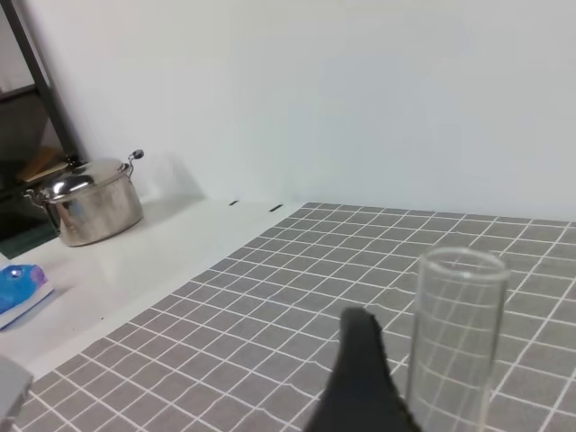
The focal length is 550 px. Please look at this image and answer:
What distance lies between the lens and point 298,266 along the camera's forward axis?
0.80 m

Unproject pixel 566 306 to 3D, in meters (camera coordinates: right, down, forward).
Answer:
(0.290, 0.076, 0.554)

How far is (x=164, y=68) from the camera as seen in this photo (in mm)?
1185

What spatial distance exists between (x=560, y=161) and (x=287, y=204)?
51.5 cm

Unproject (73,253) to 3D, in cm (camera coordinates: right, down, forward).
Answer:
(-43.0, 4.7, 115.5)

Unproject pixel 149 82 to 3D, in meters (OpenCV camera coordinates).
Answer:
(-0.291, -0.338, 1.250)

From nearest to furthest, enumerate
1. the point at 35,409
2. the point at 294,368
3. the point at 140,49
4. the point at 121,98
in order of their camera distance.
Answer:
1. the point at 294,368
2. the point at 35,409
3. the point at 140,49
4. the point at 121,98

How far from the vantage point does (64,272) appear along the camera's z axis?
1.06 meters

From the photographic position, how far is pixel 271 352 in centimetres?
61.6

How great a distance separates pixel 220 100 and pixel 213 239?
293mm

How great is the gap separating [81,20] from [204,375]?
106.2 centimetres

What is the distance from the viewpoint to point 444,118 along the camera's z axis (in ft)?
2.53

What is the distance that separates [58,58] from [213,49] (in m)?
0.67

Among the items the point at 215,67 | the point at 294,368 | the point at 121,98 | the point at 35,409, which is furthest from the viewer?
the point at 121,98

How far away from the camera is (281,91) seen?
97.1 centimetres

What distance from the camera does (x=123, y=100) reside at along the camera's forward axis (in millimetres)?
1366

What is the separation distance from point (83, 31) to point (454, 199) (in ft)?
3.32

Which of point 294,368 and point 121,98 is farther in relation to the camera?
point 121,98

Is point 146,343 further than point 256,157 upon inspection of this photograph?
No

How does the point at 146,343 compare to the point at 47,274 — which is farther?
the point at 47,274

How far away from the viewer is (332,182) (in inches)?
38.78

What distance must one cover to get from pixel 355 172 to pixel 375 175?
0.04m

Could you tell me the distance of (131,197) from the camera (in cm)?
125.6
